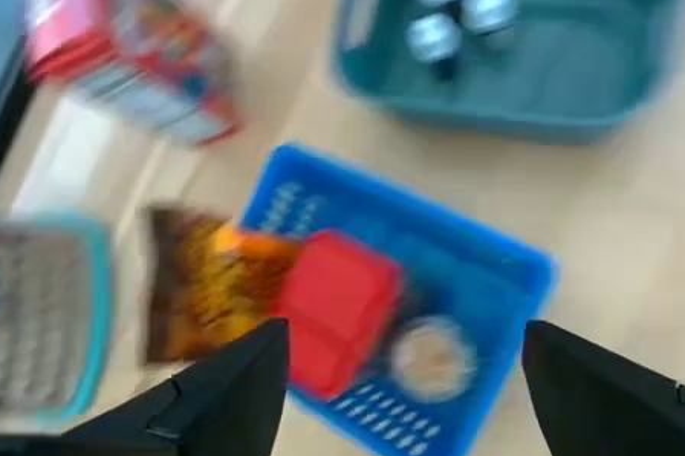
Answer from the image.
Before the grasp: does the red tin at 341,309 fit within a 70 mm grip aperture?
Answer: Yes.
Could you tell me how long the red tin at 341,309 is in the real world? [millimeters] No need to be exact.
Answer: 67
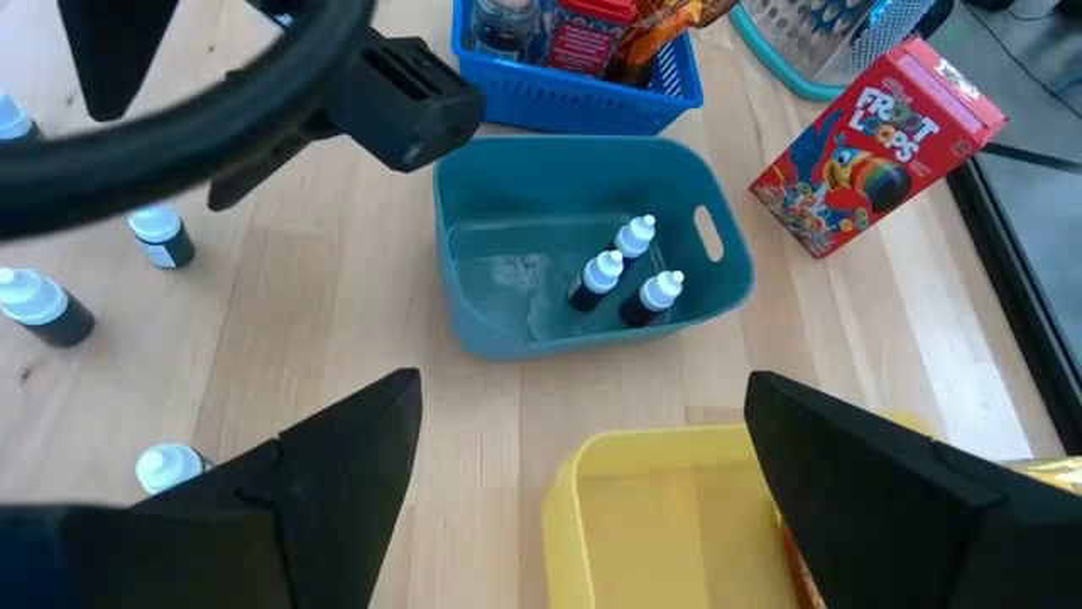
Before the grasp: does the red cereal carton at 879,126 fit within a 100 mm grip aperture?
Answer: Yes.
